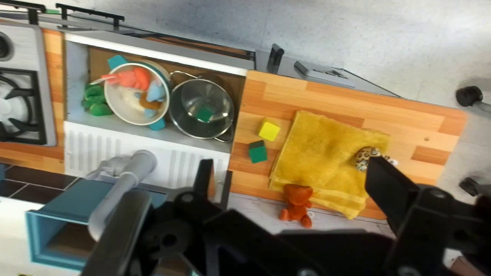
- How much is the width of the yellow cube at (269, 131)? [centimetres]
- Roughly 3.3 cm.
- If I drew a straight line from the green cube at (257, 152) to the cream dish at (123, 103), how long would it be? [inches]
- Roughly 12.0 in.
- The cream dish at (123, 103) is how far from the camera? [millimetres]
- Roughly 592 mm.
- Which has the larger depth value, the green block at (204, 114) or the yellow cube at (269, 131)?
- The green block.
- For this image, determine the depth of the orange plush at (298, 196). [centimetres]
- Roughly 52.0 cm.
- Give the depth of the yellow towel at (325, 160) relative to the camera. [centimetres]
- Roughly 52.5 cm.
